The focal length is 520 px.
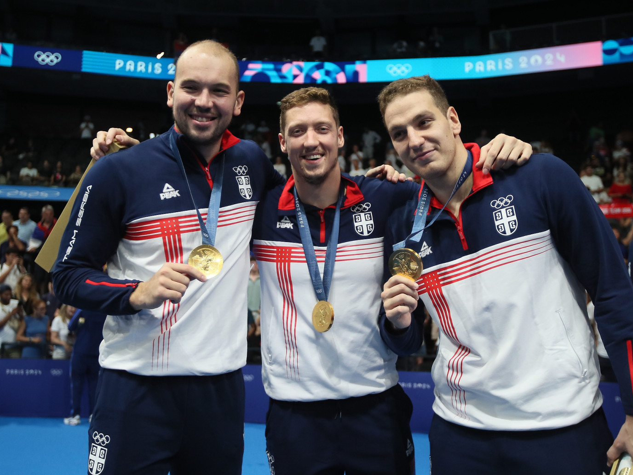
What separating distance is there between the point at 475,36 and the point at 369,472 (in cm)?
1840

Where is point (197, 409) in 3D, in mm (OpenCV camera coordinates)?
(-506, 735, 2220)

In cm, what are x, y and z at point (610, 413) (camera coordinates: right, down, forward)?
(326, 194, 564)

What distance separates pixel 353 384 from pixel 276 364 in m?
0.38

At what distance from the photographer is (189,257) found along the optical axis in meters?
2.20

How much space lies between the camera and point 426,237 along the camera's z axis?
2189 millimetres

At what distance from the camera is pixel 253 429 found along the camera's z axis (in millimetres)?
6779

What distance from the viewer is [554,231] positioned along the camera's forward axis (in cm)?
197

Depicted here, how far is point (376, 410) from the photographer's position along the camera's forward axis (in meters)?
2.41

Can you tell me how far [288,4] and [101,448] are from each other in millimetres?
18236

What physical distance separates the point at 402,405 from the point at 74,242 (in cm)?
166

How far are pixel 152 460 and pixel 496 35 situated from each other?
15699mm

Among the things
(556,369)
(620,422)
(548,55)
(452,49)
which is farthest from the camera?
(452,49)

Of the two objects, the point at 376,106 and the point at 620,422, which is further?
the point at 376,106

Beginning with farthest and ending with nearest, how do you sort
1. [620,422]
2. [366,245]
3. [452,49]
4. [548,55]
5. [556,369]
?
[452,49] → [548,55] → [620,422] → [366,245] → [556,369]

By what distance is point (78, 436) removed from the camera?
6.53 meters

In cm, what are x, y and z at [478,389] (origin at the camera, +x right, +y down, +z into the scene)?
(62, 59, 198)

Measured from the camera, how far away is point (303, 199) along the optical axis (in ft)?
8.60

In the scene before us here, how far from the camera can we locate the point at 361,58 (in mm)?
15640

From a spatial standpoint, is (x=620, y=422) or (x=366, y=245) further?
(x=620, y=422)

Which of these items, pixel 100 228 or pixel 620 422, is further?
pixel 620 422

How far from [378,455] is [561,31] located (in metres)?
15.2

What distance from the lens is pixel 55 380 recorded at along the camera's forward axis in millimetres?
7466
